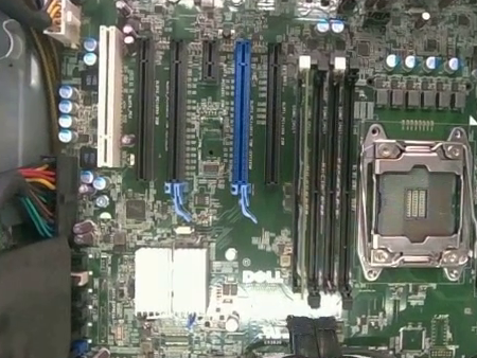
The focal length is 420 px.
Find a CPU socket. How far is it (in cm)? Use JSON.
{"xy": [417, 222], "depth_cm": 27.6}
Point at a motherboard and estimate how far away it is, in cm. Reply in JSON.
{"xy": [289, 144], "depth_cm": 27.3}
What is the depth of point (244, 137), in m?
0.27
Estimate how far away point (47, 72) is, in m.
0.25
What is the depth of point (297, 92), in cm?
27.2
